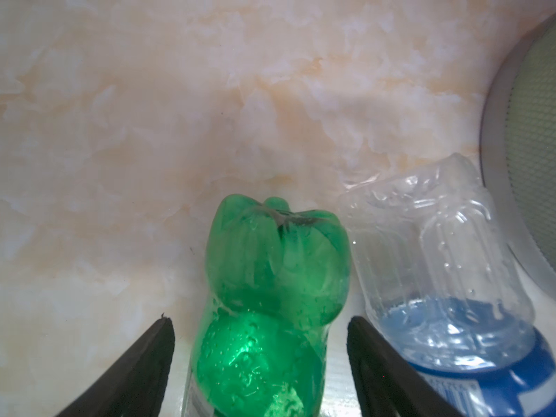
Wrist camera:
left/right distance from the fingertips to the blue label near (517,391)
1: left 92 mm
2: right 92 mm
2
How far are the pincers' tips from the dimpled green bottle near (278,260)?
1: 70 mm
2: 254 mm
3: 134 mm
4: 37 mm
4
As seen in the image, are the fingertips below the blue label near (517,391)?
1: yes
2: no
2
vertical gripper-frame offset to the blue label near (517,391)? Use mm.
down 6 mm
